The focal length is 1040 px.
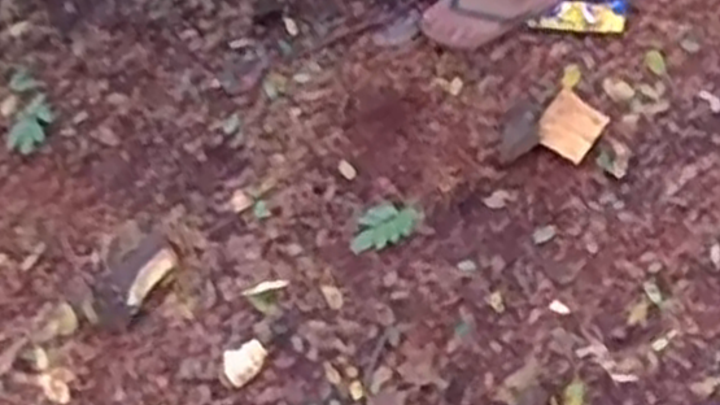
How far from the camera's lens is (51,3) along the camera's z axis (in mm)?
1775

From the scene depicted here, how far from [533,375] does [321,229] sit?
387 mm

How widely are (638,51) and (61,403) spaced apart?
1.011 m

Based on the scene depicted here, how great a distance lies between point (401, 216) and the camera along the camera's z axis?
1.548 metres

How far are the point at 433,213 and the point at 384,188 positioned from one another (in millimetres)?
87

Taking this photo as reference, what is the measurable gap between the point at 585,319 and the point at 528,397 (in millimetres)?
140

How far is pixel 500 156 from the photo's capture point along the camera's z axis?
5.152 ft

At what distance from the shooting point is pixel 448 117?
1.614 metres

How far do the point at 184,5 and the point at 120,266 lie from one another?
18.79 inches

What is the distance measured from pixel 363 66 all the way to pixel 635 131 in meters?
0.440

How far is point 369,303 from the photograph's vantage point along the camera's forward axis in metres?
1.495

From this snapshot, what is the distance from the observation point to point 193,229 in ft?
5.138

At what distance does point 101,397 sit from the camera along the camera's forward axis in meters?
1.450

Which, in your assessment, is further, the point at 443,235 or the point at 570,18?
the point at 570,18

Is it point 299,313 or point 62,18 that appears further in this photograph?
point 62,18

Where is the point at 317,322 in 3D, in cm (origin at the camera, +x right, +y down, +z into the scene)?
(-6.1, 17.2, 148.9)

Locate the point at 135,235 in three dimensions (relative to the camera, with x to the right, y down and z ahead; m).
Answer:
(-0.334, 0.049, 1.560)

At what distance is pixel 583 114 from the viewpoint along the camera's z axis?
1576 millimetres

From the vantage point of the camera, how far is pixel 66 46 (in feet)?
5.653

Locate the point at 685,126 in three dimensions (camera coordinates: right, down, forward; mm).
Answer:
(497, -116, 1565)

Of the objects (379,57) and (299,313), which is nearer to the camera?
(299,313)
